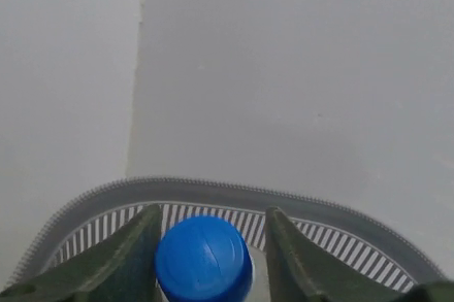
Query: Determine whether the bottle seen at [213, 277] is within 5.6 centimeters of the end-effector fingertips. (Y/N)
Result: Y.
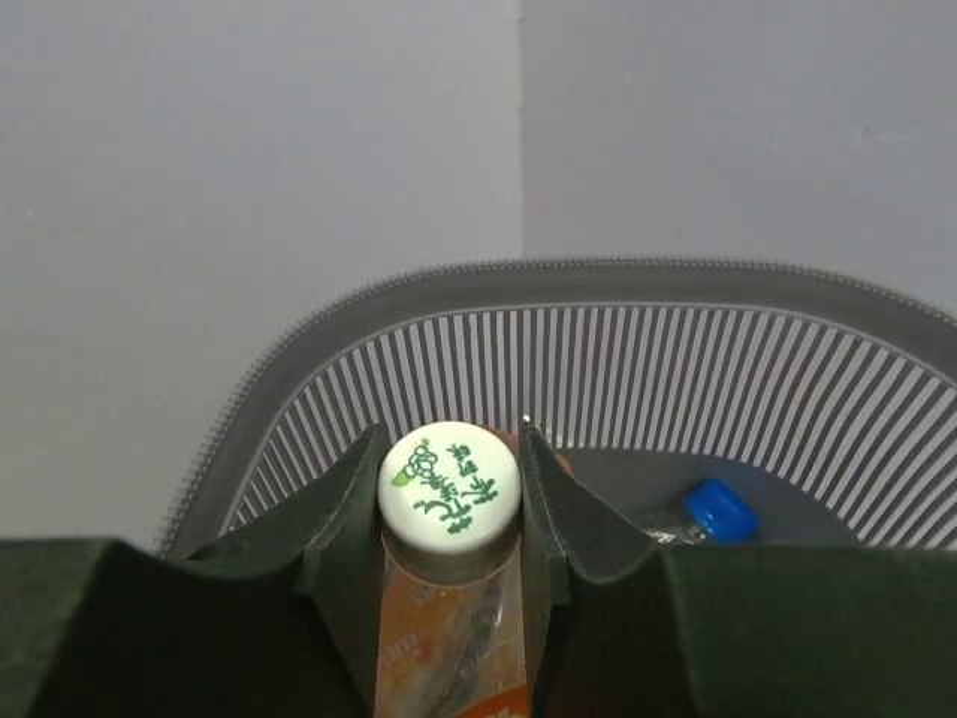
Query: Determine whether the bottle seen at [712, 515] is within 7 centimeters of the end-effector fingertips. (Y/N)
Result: N.
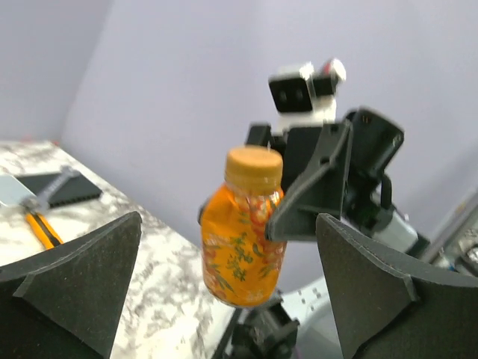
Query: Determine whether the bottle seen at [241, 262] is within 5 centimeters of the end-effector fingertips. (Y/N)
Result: N.
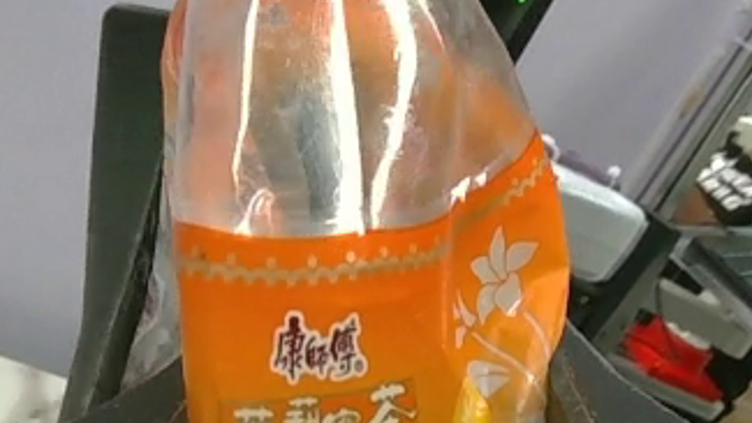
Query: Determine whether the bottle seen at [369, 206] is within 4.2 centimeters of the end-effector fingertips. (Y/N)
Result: N.
